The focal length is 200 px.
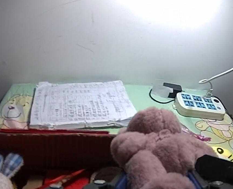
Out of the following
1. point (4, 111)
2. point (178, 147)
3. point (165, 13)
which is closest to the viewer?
point (178, 147)

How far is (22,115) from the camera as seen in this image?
1.664 feet

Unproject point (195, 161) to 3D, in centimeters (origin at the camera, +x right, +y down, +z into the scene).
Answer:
(5.6, 4.8, 13.2)

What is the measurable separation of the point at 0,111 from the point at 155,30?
522 mm

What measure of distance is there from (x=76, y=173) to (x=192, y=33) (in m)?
0.564

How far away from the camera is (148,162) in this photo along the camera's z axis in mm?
131

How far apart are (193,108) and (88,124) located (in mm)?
319

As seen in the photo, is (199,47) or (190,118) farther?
(199,47)

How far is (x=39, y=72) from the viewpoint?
0.638 metres

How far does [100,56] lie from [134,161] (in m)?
0.541

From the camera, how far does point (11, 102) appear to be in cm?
54.8

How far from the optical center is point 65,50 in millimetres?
615

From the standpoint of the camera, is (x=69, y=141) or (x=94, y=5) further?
(x=94, y=5)

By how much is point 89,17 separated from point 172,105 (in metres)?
0.381

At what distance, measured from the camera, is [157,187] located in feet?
0.347

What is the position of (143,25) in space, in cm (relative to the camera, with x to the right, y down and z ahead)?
(7.4, -21.5, 60.5)

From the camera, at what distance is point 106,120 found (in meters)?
0.508

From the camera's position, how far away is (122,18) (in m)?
0.586

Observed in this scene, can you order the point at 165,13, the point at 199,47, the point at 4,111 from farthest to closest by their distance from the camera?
the point at 199,47, the point at 165,13, the point at 4,111

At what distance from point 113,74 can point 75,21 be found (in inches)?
8.83

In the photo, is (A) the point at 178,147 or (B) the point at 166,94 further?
(B) the point at 166,94

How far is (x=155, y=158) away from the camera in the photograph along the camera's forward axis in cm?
13.5

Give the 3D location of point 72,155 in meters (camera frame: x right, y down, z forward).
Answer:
(-0.077, 0.097, 0.320)
